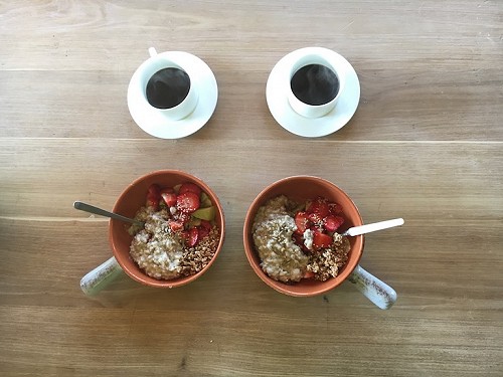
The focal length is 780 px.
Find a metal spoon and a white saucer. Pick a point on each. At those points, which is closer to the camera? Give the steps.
Metal spoon: pixel (104, 213), depth ≈ 97.7 cm
White saucer: pixel (314, 123), depth ≈ 109.3 cm
Depths: 97.7 < 109.3
Closer: metal spoon
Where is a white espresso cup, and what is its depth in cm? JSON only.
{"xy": [167, 85], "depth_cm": 107.6}
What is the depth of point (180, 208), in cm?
103.5
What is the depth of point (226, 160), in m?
1.107
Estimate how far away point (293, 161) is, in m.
1.105
